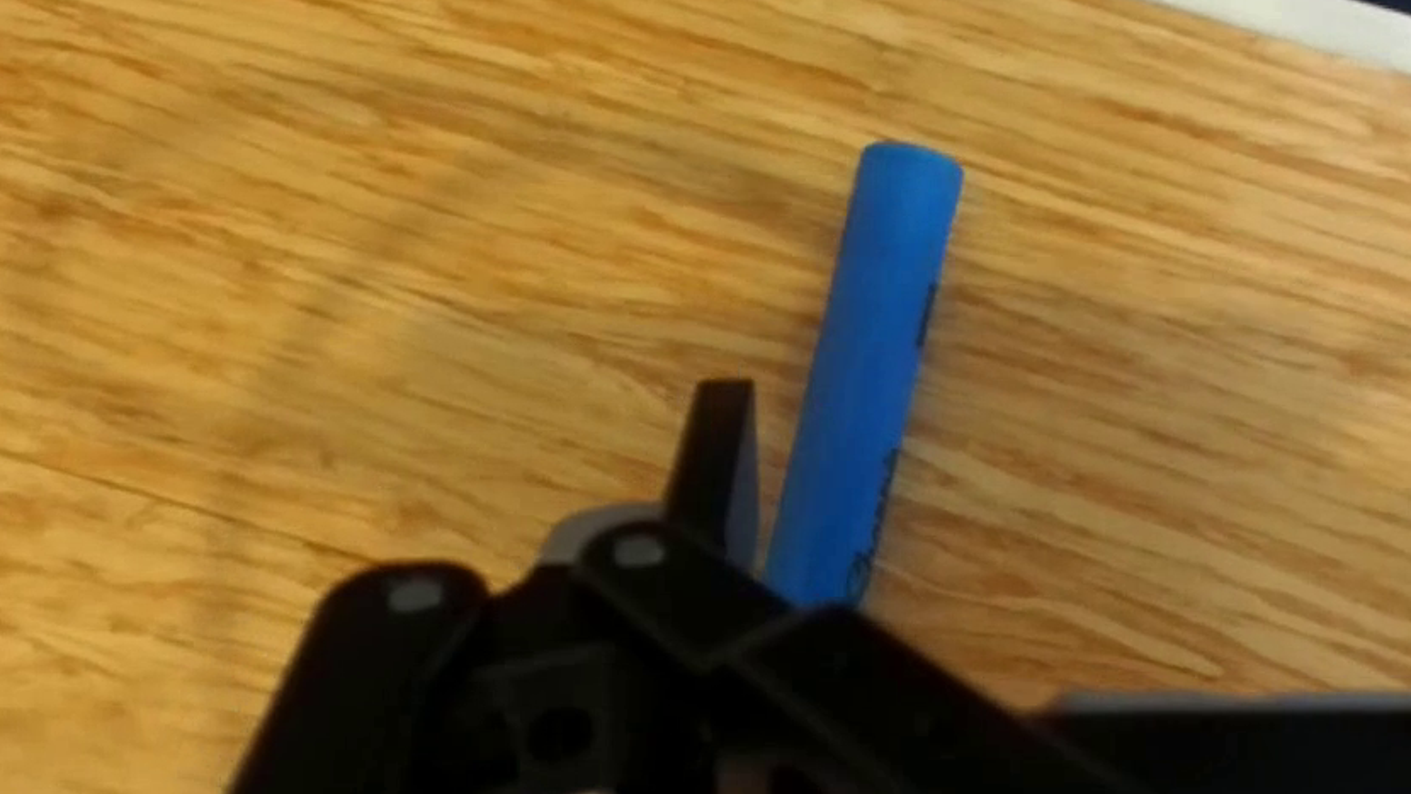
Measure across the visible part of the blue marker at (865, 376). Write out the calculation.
Actual size ~ 1.6 cm
Opposite edges: (811, 364), (912, 388)
Size in the image = sqrt((912 - 811)**2 + (388 - 364)**2) = 104 px
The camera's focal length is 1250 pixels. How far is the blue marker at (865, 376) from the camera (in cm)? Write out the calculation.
Distance from the camera = focal length * actual size / size in the image = 1250 * 1.6 / 104 = 19.2 cm
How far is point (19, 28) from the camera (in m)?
0.22
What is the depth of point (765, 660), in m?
0.09
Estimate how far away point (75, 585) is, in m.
0.20
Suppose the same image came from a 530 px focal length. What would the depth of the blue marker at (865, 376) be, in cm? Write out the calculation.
Distance from the camera = focal length * actual size / size in the image = 530 * 1.6 / 104 = 8.2 cm
